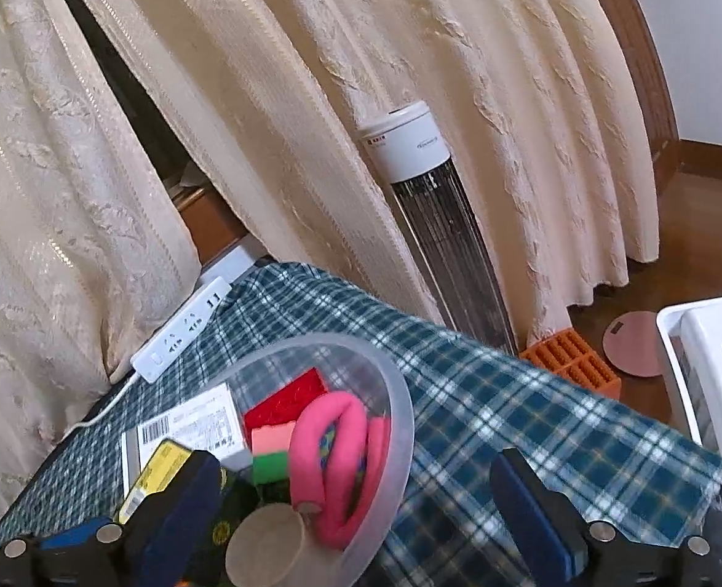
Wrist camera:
farther from camera (pixel (390, 515) vs pixel (245, 400)) ... Pixel (245, 400).
camera-to-pixel (334, 28) distance ... 52 cm.
estimated 3D distance, pixel (246, 563) to pixel (334, 28) ... 68 cm.
sensor-to-pixel (409, 584) distance ... 13 cm.
pixel (170, 155) z distance from camera ... 56 cm.
distance from pixel (390, 515) to pixel (245, 400) ... 20 cm.
pixel (541, 443) distance to camera ... 15 cm.
depth reading for pixel (246, 563) ... 14 cm.
